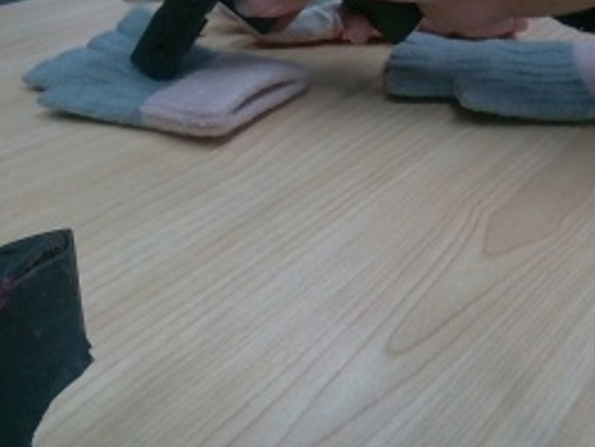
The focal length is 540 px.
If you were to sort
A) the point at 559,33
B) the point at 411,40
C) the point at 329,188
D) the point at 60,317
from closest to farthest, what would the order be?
the point at 60,317 → the point at 329,188 → the point at 411,40 → the point at 559,33

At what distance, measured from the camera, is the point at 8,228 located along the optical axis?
209 millimetres

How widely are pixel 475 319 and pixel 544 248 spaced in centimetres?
4.8

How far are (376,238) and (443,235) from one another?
0.98 inches

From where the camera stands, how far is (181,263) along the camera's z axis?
19.1cm

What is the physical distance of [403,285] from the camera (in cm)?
18.0

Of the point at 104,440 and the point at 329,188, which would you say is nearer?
the point at 104,440

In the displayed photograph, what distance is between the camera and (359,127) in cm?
27.0

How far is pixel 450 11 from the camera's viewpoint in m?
0.268

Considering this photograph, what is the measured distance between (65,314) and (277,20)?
0.235 meters

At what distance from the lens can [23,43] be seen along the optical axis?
38.5 cm

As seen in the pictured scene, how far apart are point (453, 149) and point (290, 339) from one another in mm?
135

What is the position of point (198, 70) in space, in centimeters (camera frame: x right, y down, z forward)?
(-5.5, -8.5, 29.9)

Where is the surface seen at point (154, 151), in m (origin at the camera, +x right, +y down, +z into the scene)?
(-0.068, -0.034, 0.255)

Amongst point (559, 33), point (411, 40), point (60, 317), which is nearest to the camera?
point (60, 317)

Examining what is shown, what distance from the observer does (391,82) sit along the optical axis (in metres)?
0.291

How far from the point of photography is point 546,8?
0.244 metres

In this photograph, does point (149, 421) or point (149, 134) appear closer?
point (149, 421)

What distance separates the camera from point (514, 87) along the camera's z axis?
274 mm

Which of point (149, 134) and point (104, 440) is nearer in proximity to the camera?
point (104, 440)

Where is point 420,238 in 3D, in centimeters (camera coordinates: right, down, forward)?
(4.6, 0.6, 20.0)

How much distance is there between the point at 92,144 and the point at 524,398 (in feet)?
0.718
